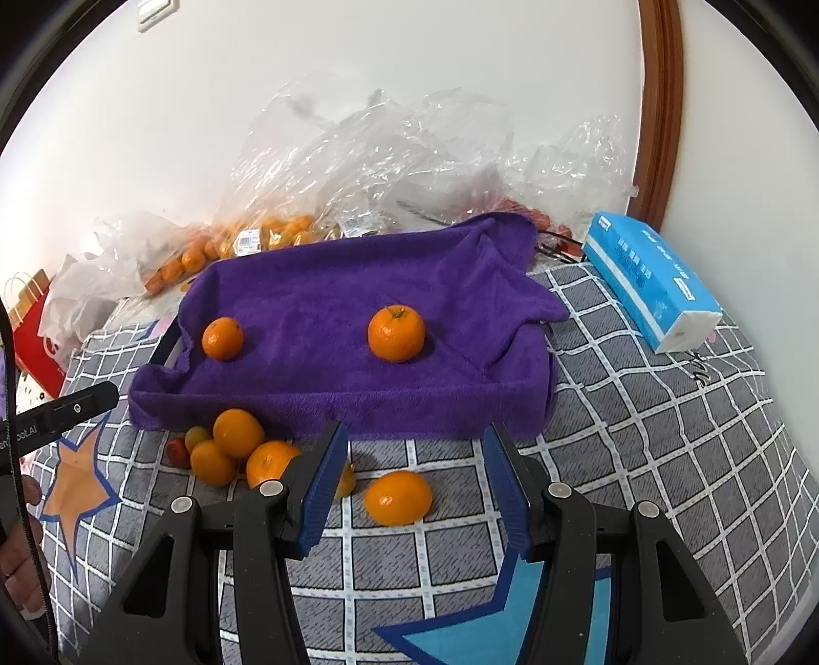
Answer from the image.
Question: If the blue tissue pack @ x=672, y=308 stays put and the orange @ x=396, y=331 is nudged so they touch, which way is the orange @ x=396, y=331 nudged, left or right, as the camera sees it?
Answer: Right

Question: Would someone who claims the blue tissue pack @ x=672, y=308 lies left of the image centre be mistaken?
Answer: Yes

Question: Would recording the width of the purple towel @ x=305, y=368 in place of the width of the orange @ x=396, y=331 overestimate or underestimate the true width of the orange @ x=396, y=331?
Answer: Overestimate

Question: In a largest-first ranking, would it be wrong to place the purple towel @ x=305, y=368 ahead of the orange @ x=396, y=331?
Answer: No

